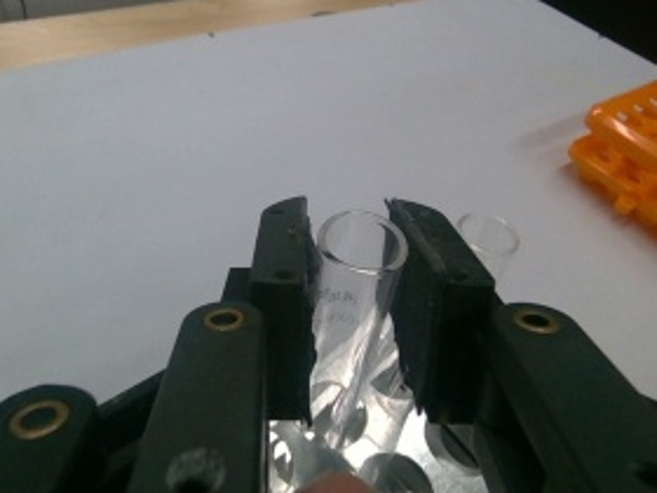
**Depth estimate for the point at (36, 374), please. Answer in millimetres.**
I'd estimate 190 mm.

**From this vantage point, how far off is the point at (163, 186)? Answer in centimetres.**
Estimated at 27 cm.

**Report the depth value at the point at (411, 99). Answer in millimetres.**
Close to 385 mm.

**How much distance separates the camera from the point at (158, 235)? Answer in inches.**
Its depth is about 10 in.

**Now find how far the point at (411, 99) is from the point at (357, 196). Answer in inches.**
roughly 5 in

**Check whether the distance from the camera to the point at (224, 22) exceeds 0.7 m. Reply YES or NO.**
NO

